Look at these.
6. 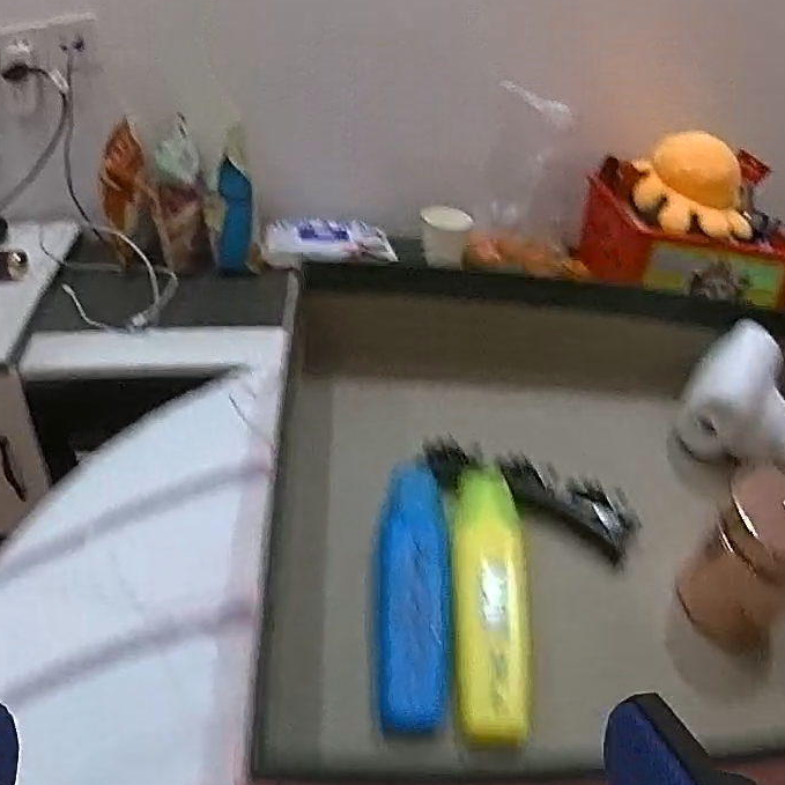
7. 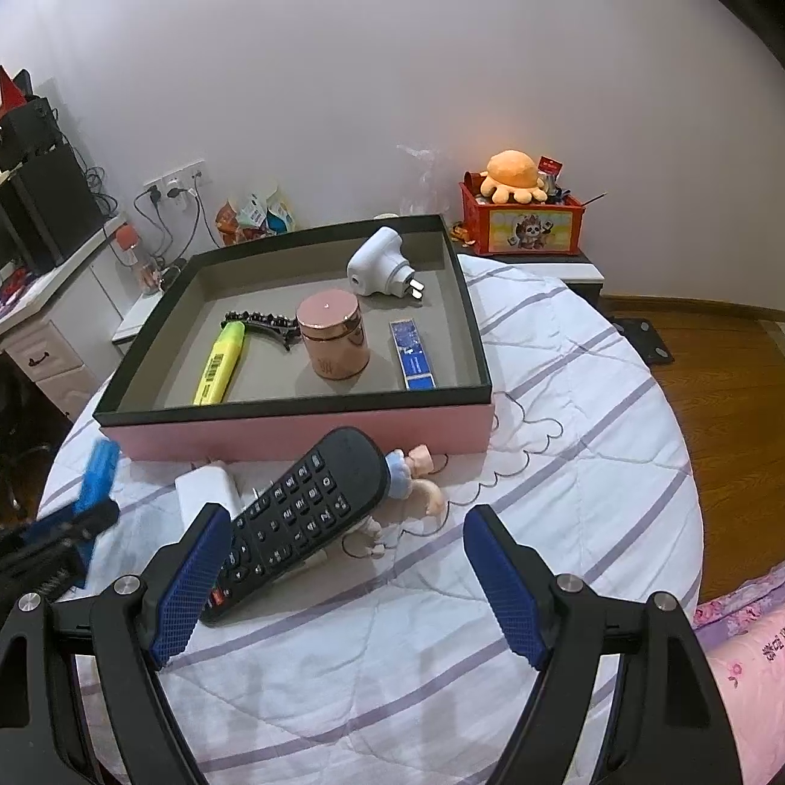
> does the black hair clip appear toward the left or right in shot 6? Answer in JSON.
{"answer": "right"}
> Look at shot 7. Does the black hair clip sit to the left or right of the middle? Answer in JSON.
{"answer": "left"}
